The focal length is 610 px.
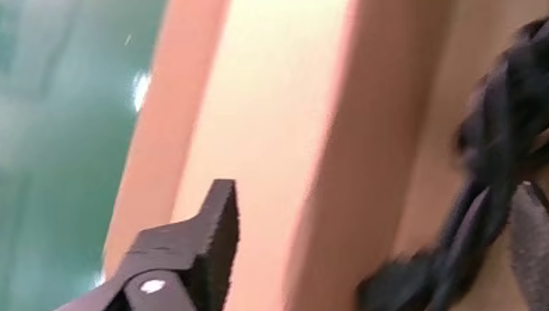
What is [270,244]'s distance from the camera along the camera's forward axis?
0.266m

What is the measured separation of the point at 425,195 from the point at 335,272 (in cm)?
5.1

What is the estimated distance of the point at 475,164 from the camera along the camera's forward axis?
211 millimetres

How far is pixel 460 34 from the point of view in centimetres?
26.4

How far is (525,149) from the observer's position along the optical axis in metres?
0.210

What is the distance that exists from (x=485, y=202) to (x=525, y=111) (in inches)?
1.36

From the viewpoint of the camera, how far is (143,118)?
0.423 metres

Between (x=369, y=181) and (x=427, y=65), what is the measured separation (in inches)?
2.32

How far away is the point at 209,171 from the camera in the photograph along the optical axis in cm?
35.9

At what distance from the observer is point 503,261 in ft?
0.741

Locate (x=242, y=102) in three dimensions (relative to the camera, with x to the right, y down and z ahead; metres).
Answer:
(-0.016, -0.028, 0.336)

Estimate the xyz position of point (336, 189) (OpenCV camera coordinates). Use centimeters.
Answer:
(2.6, 1.4, 24.9)

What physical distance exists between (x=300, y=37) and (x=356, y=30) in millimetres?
46

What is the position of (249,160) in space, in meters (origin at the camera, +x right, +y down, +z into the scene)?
(-0.011, 0.003, 0.310)

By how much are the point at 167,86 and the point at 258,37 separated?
10.3cm

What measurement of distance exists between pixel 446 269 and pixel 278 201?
0.084 metres

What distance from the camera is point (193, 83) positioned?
0.407 m

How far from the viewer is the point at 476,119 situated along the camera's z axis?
211 millimetres
